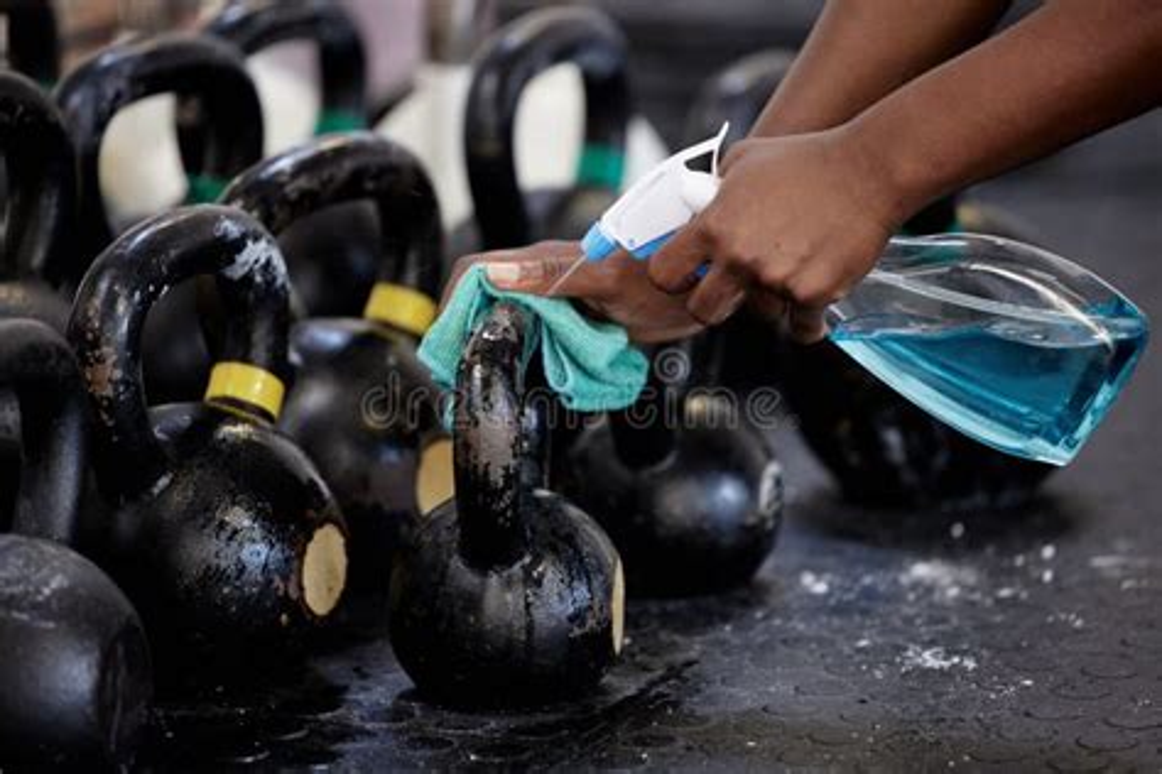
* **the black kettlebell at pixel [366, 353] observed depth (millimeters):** 1938
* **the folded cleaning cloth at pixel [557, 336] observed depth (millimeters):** 1723
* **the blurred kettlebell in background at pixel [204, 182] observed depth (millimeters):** 2102
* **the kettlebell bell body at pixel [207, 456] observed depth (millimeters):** 1734
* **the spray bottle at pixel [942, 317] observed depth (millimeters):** 1755
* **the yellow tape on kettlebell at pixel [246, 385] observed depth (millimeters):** 1810
